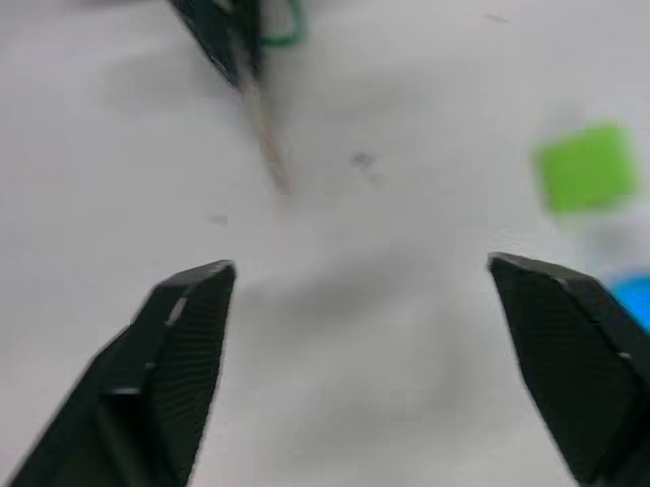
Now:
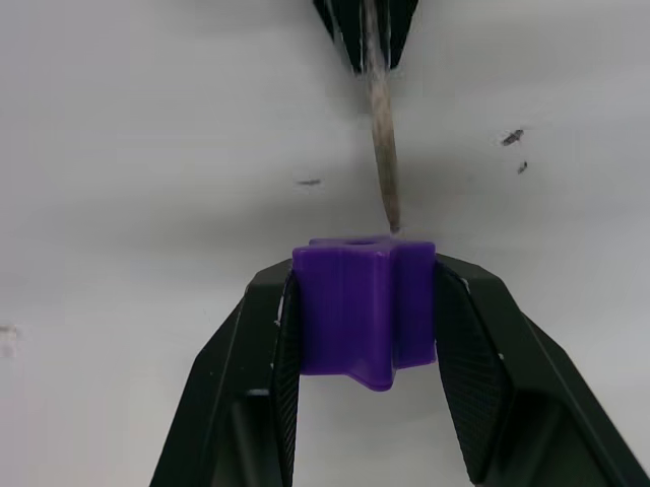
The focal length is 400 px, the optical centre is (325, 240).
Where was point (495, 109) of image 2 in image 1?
[348, 144]
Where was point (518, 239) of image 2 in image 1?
[387, 230]
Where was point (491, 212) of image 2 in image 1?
[362, 214]
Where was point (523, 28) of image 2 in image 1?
[355, 89]
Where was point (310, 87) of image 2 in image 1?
[211, 154]
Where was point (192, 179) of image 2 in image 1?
[133, 234]
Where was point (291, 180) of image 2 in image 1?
[209, 220]
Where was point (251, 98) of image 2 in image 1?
[170, 169]
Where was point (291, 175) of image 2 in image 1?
[208, 217]
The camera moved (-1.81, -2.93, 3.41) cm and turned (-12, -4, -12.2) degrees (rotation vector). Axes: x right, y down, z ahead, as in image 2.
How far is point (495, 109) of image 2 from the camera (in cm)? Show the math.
Match in image 1: (348, 144)
Lens distortion: small
With the camera's turn undone = (348, 144) rotated by (12, 4, 12.2) degrees = (410, 60)
Parallax in x = 410 - 495 = -85 px
Pixels from centre = 410 - 325 = 85 px
Depth = (focal length · move right - pixels from centre · move ahead) / parallax = (400 · (-1.81) - 85 · 3.41) / (-85) = (-724 - 289.85) / (-85) = -1013.85 / (-85) = 11.9 cm
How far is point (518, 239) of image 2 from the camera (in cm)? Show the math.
Match in image 1: (387, 230)
Lens distortion: small
With the camera's turn undone = (387, 230) rotated by (12, 4, 12.2) degrees = (428, 161)
Parallax in x = 428 - 518 = -90 px
Pixels from centre = 428 - 325 = 103 px
Depth = (focal length · move right - pixels from centre · move ahead) / parallax = (400 · (-1.81) - 103 · 3.41) / (-90) = (-724 - 351.23) / (-90) = -1075.23 / (-90) = 11.9 cm
